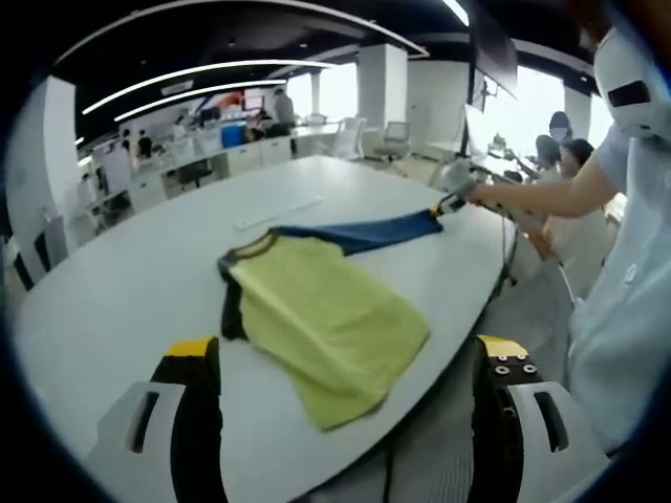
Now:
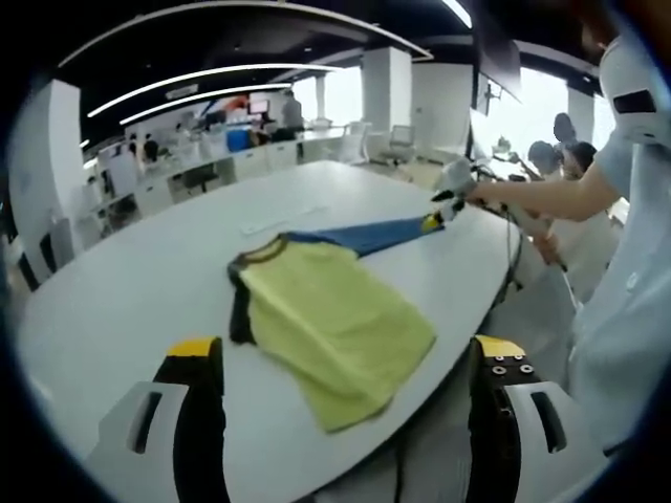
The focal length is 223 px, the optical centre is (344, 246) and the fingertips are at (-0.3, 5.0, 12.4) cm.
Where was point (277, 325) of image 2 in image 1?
[269, 320]
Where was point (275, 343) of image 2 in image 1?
[267, 338]
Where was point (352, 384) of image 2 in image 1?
[347, 379]
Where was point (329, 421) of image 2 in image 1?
[324, 418]
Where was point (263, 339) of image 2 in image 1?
[255, 334]
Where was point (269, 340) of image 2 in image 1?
[261, 335]
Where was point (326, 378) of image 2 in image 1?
[320, 374]
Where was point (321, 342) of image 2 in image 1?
[314, 337]
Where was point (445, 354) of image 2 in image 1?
[441, 350]
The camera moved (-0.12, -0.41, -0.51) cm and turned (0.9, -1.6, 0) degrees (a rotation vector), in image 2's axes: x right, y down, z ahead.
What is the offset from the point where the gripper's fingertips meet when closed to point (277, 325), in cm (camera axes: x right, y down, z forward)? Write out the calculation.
Same point in image 1: (269, 320)
Lens distortion: small
Corrected for the turn = (269, 320) rotated by (-0.9, 1.6, 0) degrees = (275, 323)
Shift in x = 275 − 277 = -2 px, too small to triangulate
Depth by eye ≈ 32.6 cm
Right of the camera ≈ -10.6 cm
Down from the camera ≈ 12.5 cm
From the fingertips = (right, down, depth) − fingertips = (-10.6, 12.5, 32.6) − (-0.3, 5.0, 12.4) = (-10.3, 7.5, 20.2) cm
Between the fingers? no
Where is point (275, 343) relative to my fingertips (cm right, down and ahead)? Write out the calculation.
Same point in image 1: (267, 338)
Lens distortion: small
Corrected for the turn = (267, 338) rotated by (-0.9, 1.6, 0) degrees = (273, 341)
Shift in x = 273 − 275 = -2 px, too small to triangulate
Depth by eye ≈ 30.8 cm
Right of the camera ≈ -10.7 cm
Down from the camera ≈ 14.9 cm
From the fingertips = (right, down, depth) − fingertips = (-10.7, 14.9, 30.8) − (-0.3, 5.0, 12.4) = (-10.4, 9.9, 18.4) cm
Between the fingers? no
